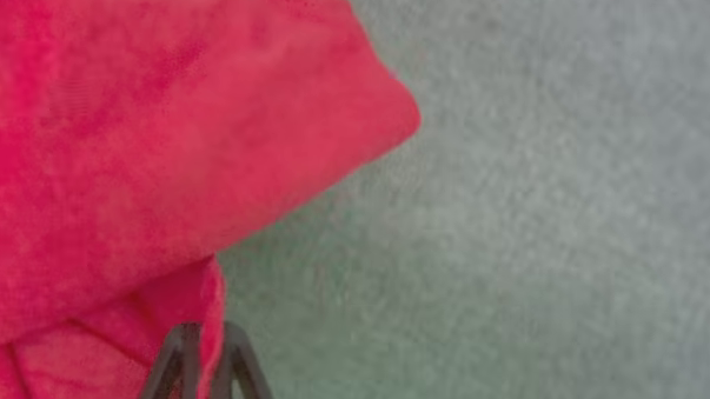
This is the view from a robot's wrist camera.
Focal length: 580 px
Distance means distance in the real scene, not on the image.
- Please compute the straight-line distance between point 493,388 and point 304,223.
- ~57 mm
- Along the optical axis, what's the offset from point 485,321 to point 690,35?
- ~23 mm
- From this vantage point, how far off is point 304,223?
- ~131 mm
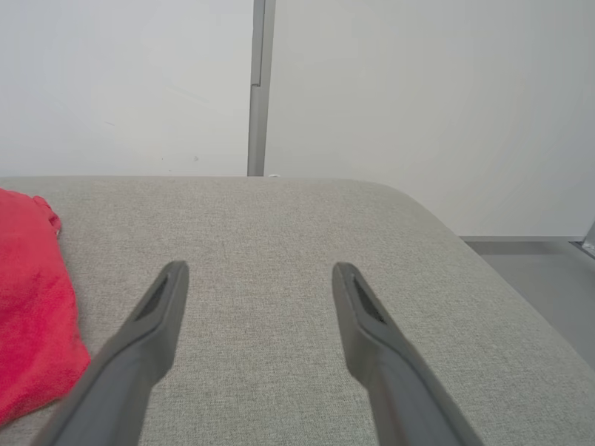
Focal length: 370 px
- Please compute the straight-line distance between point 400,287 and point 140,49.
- ~525 mm
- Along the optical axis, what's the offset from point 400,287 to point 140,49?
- ~219 mm
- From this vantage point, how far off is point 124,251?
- ~304 mm
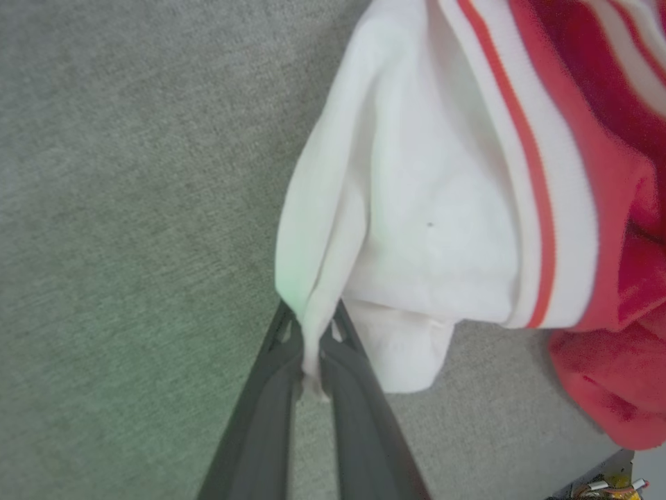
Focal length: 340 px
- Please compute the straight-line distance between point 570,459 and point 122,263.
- ~215 mm
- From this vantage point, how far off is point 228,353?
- ~113 mm
